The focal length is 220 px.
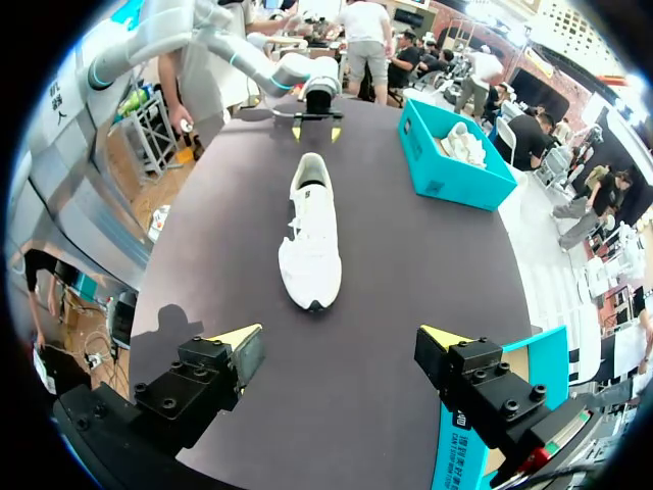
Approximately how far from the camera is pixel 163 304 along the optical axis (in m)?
0.315

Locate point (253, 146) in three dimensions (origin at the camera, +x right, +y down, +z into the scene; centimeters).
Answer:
(-26.6, -31.7, 55.7)

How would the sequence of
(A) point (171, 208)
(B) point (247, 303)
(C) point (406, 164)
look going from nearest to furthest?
(B) point (247, 303) < (A) point (171, 208) < (C) point (406, 164)

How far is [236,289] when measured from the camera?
1.182 ft

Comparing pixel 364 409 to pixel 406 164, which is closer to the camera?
pixel 364 409

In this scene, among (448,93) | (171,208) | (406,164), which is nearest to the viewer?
(171,208)

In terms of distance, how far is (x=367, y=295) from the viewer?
1.282 ft

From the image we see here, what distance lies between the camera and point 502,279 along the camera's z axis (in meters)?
0.450

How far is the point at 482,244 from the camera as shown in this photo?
0.493 meters

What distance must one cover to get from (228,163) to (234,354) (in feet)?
1.951

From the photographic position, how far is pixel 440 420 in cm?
28.2

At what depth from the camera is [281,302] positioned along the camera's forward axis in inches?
14.28

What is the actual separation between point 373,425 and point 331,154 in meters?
0.650

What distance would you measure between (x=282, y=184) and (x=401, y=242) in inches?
12.33

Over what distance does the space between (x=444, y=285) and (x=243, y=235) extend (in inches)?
17.24

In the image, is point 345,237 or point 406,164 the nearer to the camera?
point 345,237

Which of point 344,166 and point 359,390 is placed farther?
point 344,166

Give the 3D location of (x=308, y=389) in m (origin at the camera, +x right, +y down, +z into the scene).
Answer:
(-0.054, 0.228, 0.298)

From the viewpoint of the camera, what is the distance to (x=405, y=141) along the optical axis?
62.0 centimetres

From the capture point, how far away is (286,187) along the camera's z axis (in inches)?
19.28

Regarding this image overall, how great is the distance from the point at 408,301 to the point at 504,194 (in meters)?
0.451

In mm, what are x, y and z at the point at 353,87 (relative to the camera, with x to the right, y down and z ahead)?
(141, -1907, 1970)

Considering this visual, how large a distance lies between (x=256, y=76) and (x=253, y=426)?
2.916 ft
